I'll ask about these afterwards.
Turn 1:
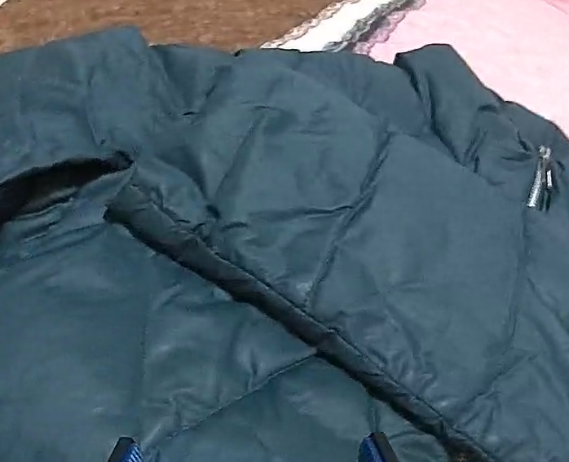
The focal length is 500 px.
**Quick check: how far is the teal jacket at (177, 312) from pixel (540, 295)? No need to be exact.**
about 7 in

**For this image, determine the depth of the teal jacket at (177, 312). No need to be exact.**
about 8 in

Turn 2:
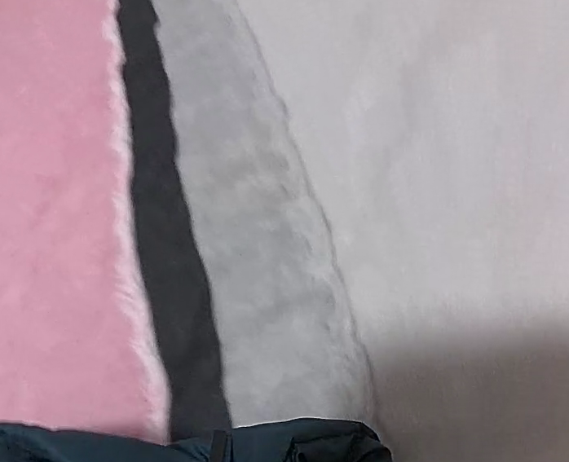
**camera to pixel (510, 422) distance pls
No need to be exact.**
about 6 in

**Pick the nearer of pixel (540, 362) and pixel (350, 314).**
pixel (540, 362)

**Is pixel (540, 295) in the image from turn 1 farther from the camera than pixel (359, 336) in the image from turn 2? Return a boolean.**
true

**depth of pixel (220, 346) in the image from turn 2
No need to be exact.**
about 8 in

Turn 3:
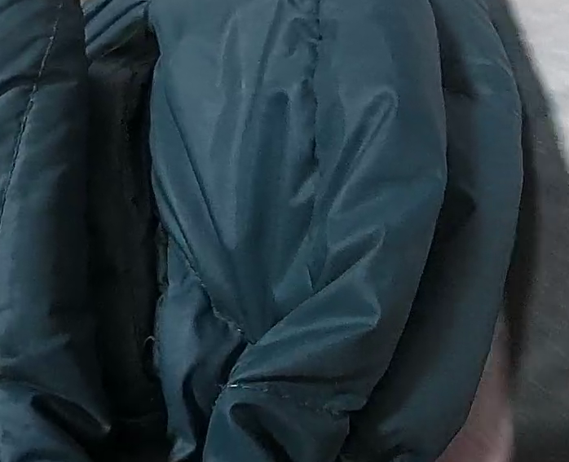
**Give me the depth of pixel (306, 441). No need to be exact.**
about 3 in

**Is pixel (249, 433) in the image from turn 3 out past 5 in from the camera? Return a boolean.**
false

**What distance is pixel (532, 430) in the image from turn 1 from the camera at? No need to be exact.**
about 7 in

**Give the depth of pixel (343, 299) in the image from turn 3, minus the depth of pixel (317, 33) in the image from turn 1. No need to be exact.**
-14 in

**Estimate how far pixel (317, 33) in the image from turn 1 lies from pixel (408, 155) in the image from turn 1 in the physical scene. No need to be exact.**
about 9 in

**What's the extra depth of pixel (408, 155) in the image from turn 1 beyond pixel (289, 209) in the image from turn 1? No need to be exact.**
about 2 in

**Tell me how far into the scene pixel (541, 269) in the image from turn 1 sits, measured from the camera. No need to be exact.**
about 9 in

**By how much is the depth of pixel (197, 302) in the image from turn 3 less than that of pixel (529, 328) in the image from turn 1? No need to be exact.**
4 in

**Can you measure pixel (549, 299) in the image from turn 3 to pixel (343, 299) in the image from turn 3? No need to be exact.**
about 3 in

